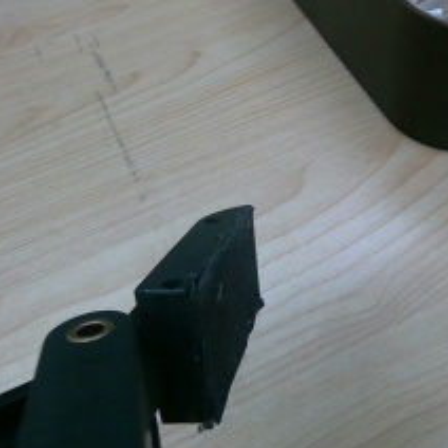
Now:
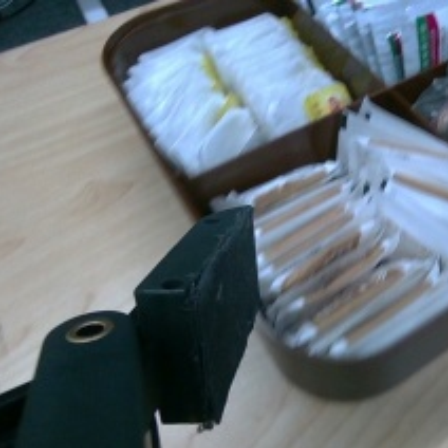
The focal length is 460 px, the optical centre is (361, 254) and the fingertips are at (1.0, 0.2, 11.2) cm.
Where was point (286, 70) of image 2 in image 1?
out of view
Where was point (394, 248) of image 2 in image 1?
out of view
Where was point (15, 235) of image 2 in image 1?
[119, 2]
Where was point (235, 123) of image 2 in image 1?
out of view
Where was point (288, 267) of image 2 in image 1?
out of view
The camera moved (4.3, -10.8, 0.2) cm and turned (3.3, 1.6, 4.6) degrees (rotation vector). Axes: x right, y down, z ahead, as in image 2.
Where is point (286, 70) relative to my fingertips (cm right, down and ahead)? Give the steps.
In image 1: out of view, so can't triangulate
Depth by eye ≈ 28.2 cm
Right of the camera = (x - centre x) × depth / focal length = (286 - 361) × 28.2 / 460 = -4.6 cm
Down from the camera = (y - centre y) × depth / focal length = (70 - 254) × 28.2 / 460 = -11.3 cm
Offset = (right, down, depth) - fingertips = (-4.6, -11.3, 28.2) - (1.0, 0.2, 11.2) = (-5.6, -11.5, 17.0) cm
Between the fingers? no
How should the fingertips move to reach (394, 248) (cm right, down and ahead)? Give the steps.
In image 1: out of view, so can't triangulate
Depth by eye ≈ 20.1 cm
Right of the camera = (x - centre x) × depth / focal length = (394 - 361) × 20.1 / 460 = 1.4 cm
Down from the camera = (y - centre y) × depth / focal length = (248 - 254) × 20.1 / 460 = -0.3 cm
Offset = (right, down, depth) - fingertips = (1.4, -0.3, 20.1) - (1.0, 0.2, 11.2) = (0.4, -0.5, 8.9) cm
Between the fingers? no
